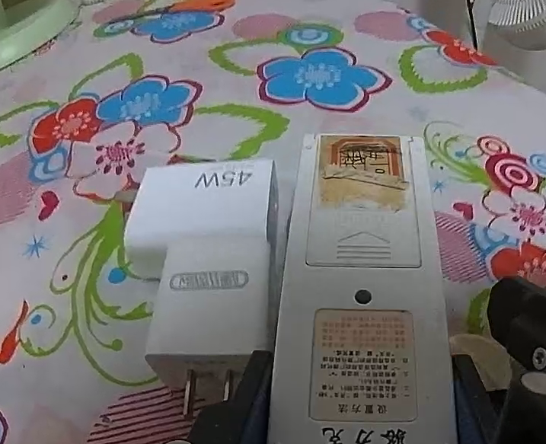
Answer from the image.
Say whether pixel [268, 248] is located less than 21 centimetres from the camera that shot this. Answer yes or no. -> yes
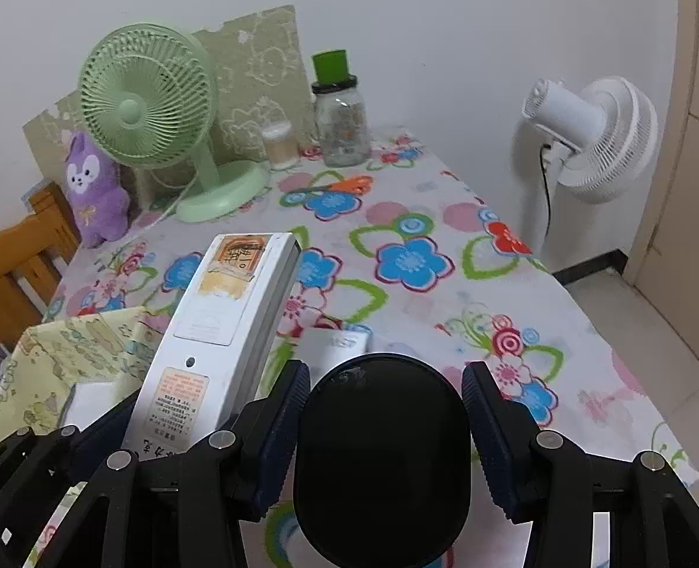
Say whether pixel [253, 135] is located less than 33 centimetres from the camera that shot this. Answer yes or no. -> no
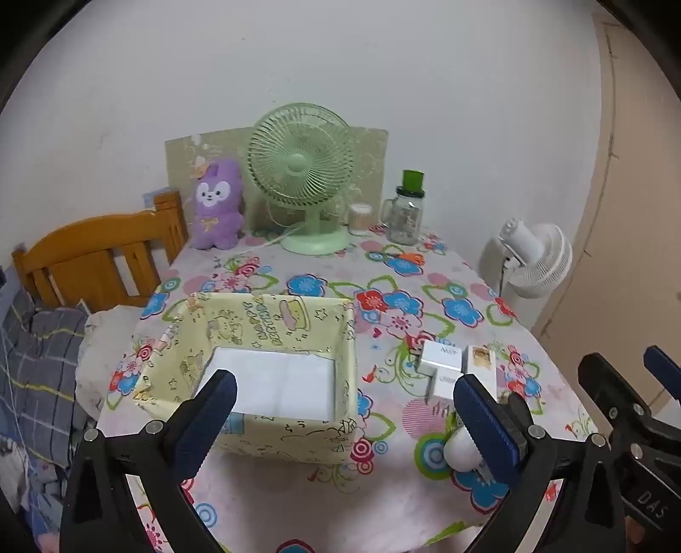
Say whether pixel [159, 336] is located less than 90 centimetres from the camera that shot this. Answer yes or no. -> yes
